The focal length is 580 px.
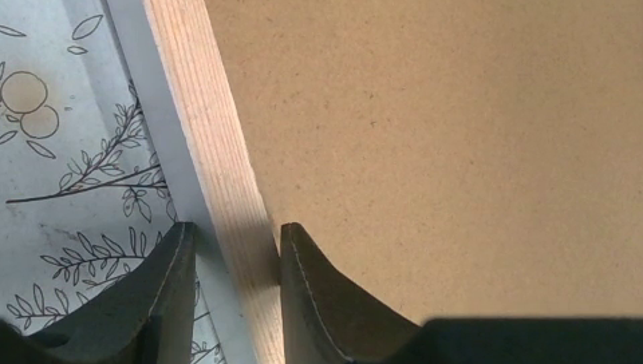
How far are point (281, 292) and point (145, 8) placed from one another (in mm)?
74

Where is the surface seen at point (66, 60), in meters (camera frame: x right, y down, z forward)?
(-0.060, -0.029, 0.129)

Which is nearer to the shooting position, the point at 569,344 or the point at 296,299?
the point at 569,344

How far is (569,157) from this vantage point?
0.809ft

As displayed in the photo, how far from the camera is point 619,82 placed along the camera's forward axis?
0.875 ft

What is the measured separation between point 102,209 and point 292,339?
6.3 cm

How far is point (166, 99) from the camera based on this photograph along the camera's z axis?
0.13 meters

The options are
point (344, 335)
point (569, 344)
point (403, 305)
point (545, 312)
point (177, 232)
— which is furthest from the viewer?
point (545, 312)

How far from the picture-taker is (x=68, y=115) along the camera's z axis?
0.13 m

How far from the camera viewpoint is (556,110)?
239mm

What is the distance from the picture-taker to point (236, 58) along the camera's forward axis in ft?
0.49

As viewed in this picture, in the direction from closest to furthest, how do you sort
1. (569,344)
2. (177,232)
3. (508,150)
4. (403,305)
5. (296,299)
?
1. (569,344)
2. (296,299)
3. (177,232)
4. (403,305)
5. (508,150)

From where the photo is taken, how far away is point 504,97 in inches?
8.60

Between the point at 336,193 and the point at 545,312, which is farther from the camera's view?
the point at 545,312

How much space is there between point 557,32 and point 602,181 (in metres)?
0.07

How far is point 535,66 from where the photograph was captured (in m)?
0.23

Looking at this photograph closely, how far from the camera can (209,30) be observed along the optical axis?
0.14m

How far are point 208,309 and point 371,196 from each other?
61 mm

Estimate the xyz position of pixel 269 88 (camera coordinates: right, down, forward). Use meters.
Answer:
(-0.014, -0.026, 0.156)

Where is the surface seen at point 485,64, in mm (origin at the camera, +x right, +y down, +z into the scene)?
(57, -42, 211)

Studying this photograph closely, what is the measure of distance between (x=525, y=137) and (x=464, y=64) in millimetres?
43

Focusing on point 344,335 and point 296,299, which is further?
point 296,299

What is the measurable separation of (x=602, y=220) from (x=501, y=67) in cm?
9.3
